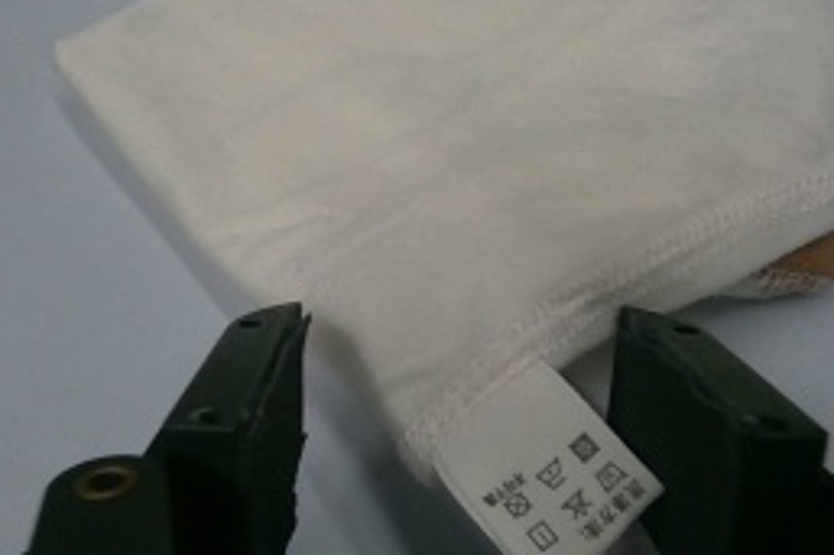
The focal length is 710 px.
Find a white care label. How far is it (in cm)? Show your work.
Location: (550, 481)
Edges: (479, 403), (606, 546)
Size in pixels = √((606 - 479)² + (546 - 403)²) = 191 px
True size ≈ 1.9 cm
Depth = focal length · true size / size in pixels = 710 · 1.9 / 191 = 7.1 cm
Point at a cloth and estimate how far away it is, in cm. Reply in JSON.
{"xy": [498, 124], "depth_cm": 12.9}
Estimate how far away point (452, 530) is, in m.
0.110
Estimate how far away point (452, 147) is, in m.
0.118
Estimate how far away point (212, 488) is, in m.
0.068
